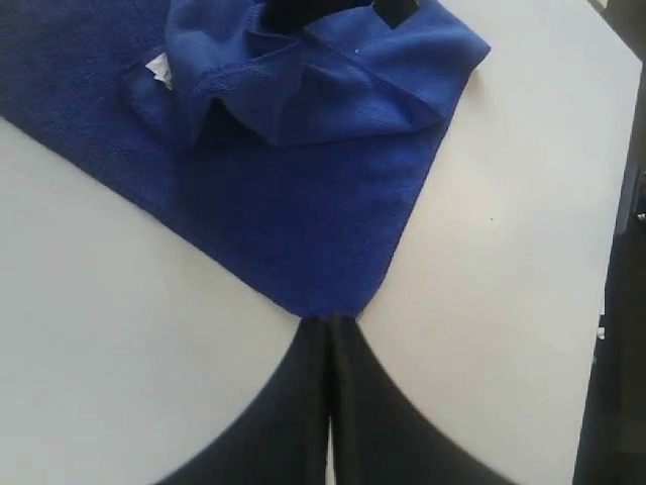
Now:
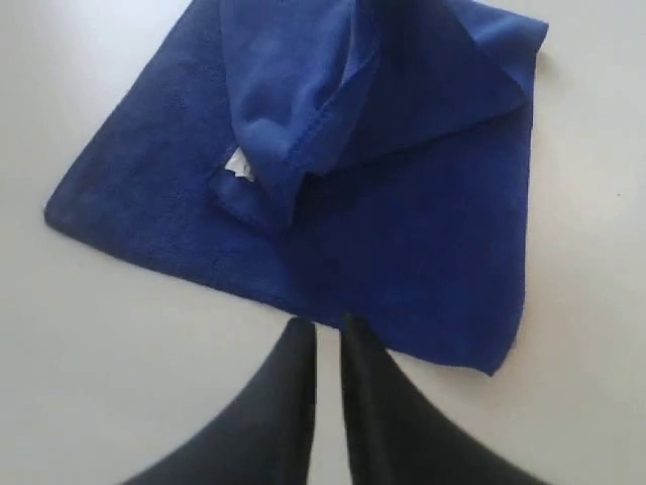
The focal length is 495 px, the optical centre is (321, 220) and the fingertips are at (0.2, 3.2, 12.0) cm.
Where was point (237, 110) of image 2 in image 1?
[175, 13]
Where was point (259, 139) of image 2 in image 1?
[187, 50]
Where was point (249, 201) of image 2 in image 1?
[161, 108]
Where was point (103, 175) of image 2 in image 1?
[11, 24]
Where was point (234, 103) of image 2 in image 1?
[174, 4]
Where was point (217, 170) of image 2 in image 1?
[137, 65]
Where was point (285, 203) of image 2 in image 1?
[190, 120]
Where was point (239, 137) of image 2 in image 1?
[168, 41]
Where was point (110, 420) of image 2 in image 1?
out of view
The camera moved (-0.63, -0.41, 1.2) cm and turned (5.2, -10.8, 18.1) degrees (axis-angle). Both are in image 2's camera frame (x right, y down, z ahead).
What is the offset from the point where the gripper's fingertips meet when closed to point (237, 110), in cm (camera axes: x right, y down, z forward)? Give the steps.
Match in image 1: (175, 13)
Lens distortion: small
Corrected for the turn = (175, 13) rotated by (-5.2, 10.8, -18.1) degrees = (228, 108)
Disparity in x = 228 − 237 = -9 px, too small to triangulate
Depth by eye ≈ 33.6 cm
Right of the camera = (x − centre x) × depth / focal length = (237 − 321) × 33.6 / 495 = -5.7 cm
Down from the camera = (y − centre y) × depth / focal length = (110 − 220) × 33.6 / 495 = -7.5 cm
From the fingertips = (right, down, depth) − fingertips = (-5.7, -7.5, 33.6) − (0.2, 3.2, 12.0) = (-5.9, -10.7, 21.6) cm
Would the fingertips close on that exact spot? no
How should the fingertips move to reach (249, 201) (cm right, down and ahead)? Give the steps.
Match in image 1: (161, 108)
Lens distortion: small
Corrected for the turn = (161, 108) rotated by (-5.2, 10.8, -18.1) degrees = (241, 195)
Disparity in x = 241 − 249 = -8 px, too small to triangulate
Depth by eye ≈ 31.1 cm
Right of the camera = (x − centre x) × depth / focal length = (249 − 321) × 31.1 / 495 = -4.5 cm
Down from the camera = (y − centre y) × depth / focal length = (201 − 220) × 31.1 / 495 = -1.2 cm
From the fingertips = (right, down, depth) − fingertips = (-4.5, -1.2, 31.1) − (0.2, 3.2, 12.0) = (-4.7, -4.4, 19.1) cm
Would the fingertips close on that exact spot? no
